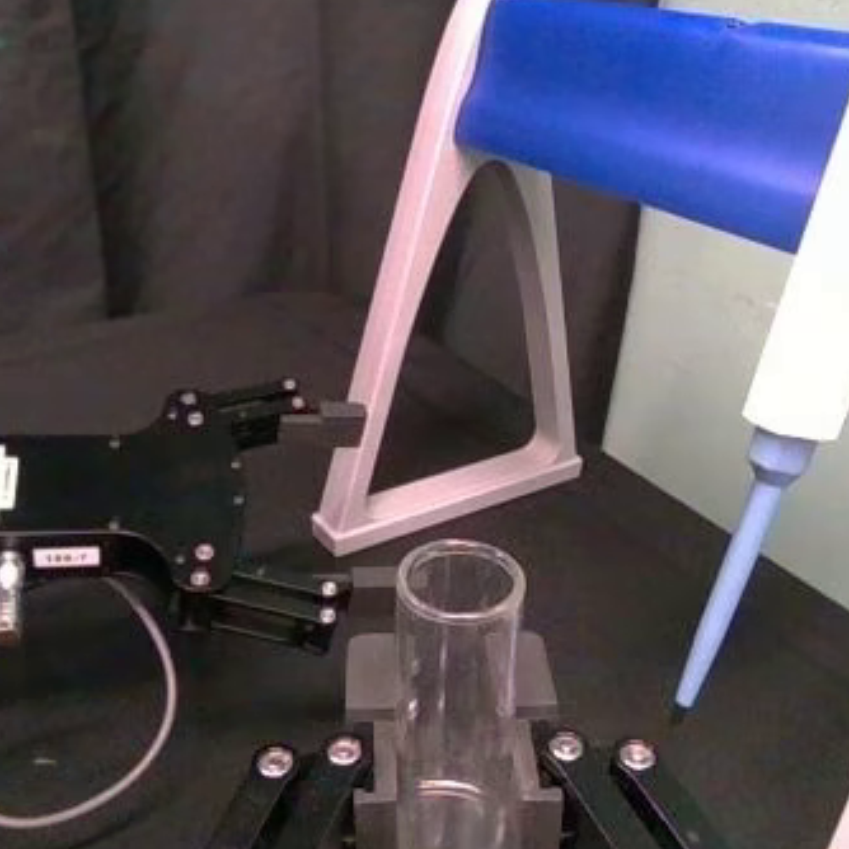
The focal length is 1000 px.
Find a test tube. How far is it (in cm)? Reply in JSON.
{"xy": [461, 588], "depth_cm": 14.2}
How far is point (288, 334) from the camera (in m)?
0.775
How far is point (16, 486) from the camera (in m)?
0.331
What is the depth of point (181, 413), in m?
0.374
